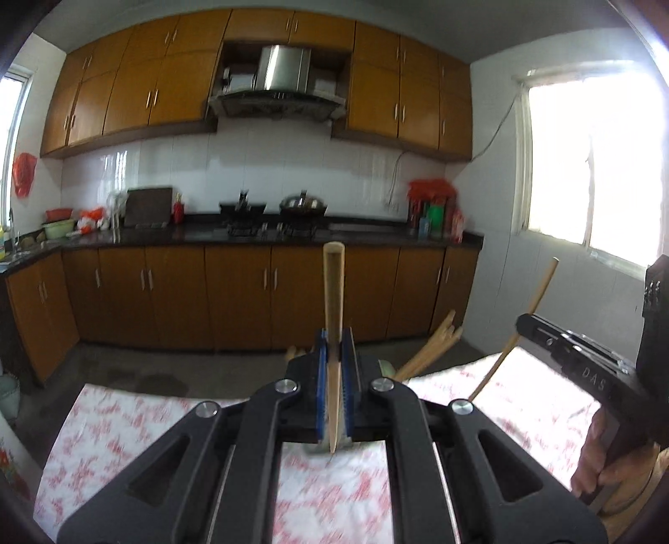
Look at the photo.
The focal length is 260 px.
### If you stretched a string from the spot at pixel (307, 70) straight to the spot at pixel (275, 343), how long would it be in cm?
Approximately 181 centimeters.

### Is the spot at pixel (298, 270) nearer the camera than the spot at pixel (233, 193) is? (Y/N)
Y.

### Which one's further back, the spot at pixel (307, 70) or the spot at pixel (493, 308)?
The spot at pixel (493, 308).

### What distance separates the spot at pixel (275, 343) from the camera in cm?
Approximately 154 centimeters.

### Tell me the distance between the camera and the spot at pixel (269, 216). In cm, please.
Approximately 169 centimeters.

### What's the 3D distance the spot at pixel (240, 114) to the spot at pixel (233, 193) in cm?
Approximately 59 centimeters.

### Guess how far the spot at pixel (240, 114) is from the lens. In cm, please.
Approximately 150 centimeters.

